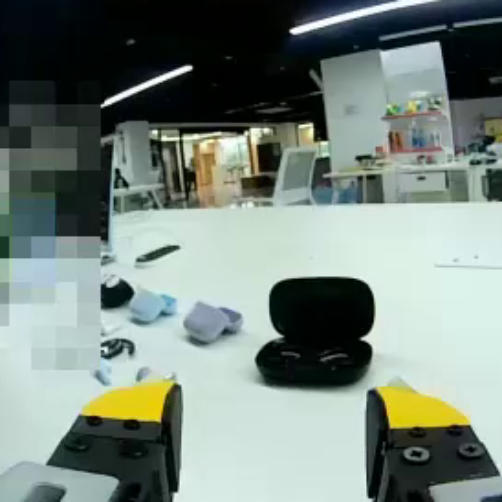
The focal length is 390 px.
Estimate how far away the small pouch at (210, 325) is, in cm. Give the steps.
Actual size ≈ 5.6 cm
Endpoints: (183, 319), (237, 331)
Size in the image = √((237 - 183)² + (331 - 319)²) = 55 px
Distance = focal length × actual size / size in the image = 390 × 5.6 / 55 = 39.7 cm
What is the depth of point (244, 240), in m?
0.86
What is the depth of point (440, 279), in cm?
46.8
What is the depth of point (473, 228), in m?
0.72
